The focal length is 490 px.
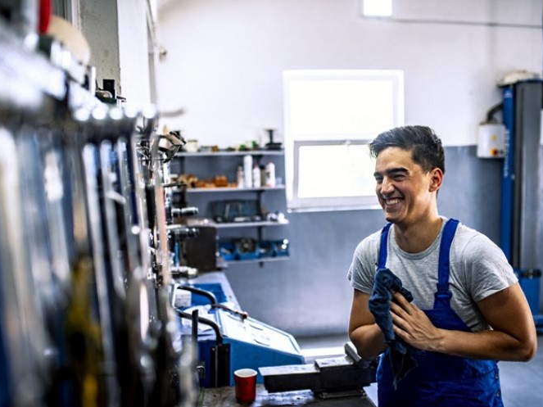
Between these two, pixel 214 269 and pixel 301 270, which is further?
pixel 301 270

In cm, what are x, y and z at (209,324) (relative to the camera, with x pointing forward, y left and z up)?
(180, 23, -44)

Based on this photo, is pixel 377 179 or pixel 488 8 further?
pixel 488 8

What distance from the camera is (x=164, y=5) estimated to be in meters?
3.96

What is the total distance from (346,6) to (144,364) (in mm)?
4275

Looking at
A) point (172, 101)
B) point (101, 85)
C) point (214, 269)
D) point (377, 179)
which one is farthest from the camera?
point (172, 101)

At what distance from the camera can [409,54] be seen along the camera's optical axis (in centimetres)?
440

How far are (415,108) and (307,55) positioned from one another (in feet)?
3.64

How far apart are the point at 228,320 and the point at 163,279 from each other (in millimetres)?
1386

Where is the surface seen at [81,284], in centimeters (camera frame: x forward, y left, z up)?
(47, 18, -8)

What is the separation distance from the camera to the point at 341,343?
13.9 feet

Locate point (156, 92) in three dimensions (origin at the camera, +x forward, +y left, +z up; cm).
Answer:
(396, 93, 89)

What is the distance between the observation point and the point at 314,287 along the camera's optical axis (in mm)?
4442

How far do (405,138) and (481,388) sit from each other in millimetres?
723

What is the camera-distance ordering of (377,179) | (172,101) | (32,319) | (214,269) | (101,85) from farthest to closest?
(172,101), (214,269), (101,85), (377,179), (32,319)

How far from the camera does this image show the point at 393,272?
1.44 meters

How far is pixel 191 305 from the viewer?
250cm

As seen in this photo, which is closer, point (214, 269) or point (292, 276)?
point (214, 269)

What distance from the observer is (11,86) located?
1.35 ft

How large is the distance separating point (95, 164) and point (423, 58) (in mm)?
4329

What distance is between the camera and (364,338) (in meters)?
1.46

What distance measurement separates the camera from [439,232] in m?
1.41

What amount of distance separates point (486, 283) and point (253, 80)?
10.7ft
